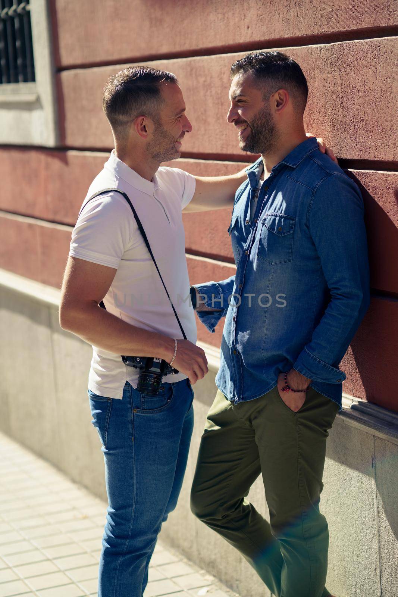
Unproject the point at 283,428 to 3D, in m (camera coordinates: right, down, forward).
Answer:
(0.32, 0.50, 2.73)

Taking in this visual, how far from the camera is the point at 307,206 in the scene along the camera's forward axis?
2.58 meters

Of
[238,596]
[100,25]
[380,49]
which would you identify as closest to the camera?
[380,49]

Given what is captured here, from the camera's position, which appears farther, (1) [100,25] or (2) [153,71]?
(1) [100,25]

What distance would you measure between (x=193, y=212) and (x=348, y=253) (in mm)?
1594

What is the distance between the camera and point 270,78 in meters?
2.70

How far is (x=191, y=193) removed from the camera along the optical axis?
3.30 metres

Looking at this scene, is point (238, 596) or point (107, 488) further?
point (238, 596)

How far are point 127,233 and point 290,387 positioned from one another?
33.3 inches

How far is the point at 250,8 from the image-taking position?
333cm

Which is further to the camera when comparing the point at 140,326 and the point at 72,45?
the point at 72,45

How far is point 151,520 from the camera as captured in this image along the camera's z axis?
2.85m

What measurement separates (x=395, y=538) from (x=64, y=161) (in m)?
3.53

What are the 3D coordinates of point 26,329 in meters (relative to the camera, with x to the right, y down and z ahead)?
(-1.42, 0.25, 5.84)

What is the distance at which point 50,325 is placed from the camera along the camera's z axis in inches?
215

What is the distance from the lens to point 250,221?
9.41ft

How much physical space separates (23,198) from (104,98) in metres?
3.22

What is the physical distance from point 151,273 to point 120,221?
26 centimetres

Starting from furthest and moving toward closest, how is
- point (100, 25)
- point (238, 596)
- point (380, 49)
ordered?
1. point (100, 25)
2. point (238, 596)
3. point (380, 49)

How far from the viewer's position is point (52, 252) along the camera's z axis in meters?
5.45

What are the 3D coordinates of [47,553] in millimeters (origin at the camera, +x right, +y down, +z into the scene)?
(-908, 1527, 4246)

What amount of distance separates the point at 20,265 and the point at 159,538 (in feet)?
8.72

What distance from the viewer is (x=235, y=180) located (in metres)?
3.38
